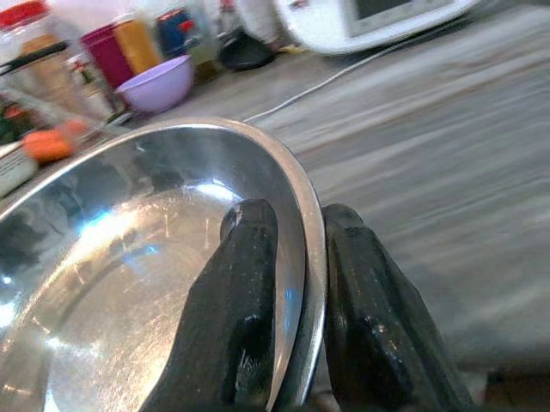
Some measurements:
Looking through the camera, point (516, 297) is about 133 millimetres away.
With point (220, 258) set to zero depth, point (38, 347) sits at 80 millimetres.
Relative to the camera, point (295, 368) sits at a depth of 66 millimetres.
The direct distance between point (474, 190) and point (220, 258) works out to 164 millimetres.
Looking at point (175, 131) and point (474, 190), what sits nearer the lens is point (175, 131).
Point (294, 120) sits 354 millimetres from the camera.
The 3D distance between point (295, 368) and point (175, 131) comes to 119 millimetres.
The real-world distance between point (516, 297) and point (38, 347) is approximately 197 millimetres.
